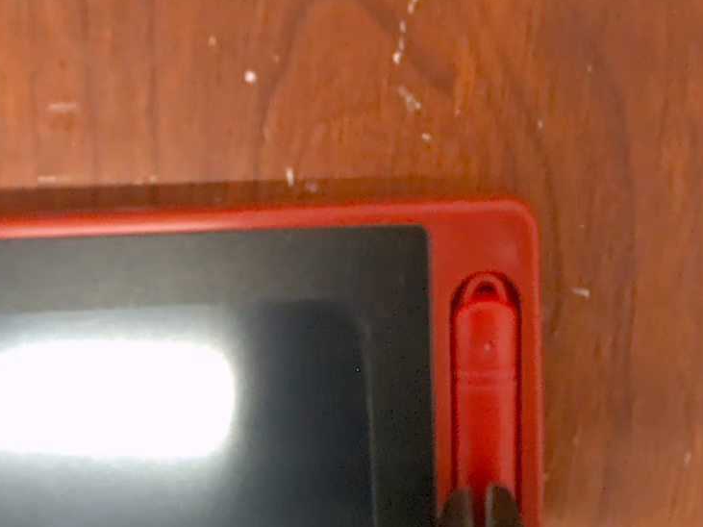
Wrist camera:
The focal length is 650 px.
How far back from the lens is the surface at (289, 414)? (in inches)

3.9 in

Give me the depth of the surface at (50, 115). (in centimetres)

9.1 cm

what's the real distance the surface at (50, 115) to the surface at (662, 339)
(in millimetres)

90 mm

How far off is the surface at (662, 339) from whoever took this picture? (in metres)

0.094 m

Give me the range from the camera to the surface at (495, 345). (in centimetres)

9.0 cm

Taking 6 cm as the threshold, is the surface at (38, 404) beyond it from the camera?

Yes

